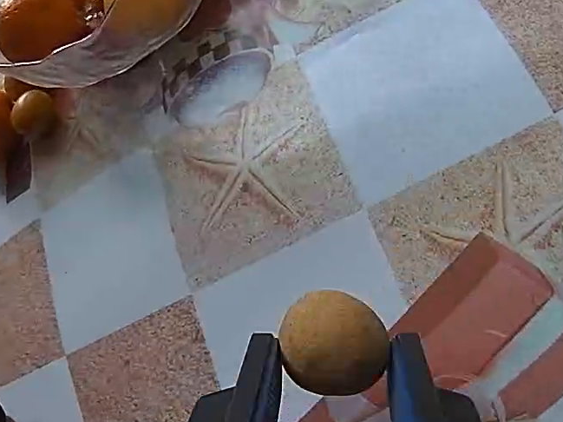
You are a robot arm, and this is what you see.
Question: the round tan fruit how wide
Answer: 0.025 m

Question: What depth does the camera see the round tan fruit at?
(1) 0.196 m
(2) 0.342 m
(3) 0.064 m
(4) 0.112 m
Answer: 4

